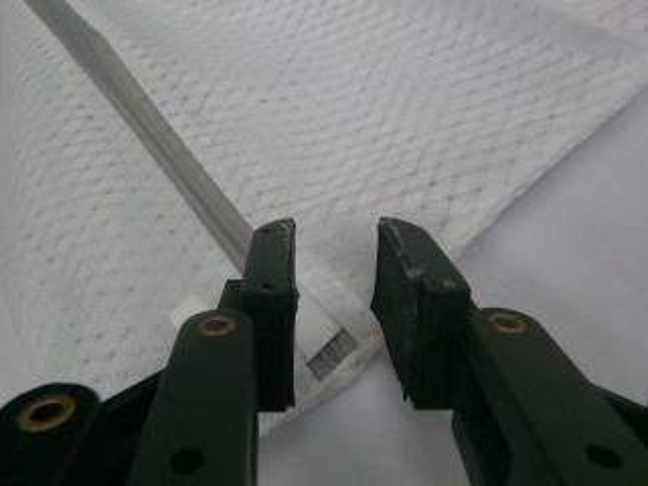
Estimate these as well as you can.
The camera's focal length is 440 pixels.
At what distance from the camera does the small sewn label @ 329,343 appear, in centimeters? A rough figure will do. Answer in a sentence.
From where the picture was taken, the small sewn label @ 329,343 is about 10 cm away.
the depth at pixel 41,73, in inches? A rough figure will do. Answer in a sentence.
The depth of pixel 41,73 is 7 in.
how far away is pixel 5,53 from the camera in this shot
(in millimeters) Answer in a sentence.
The distance between the lens and pixel 5,53 is 210 mm.
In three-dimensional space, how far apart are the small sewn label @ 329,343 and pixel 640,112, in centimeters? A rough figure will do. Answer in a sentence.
The straight-line distance between the small sewn label @ 329,343 and pixel 640,112 is 11 cm.
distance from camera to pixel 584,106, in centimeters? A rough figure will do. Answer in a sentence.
The estimated depth of pixel 584,106 from the camera is 14 cm.
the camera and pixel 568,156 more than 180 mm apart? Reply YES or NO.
NO
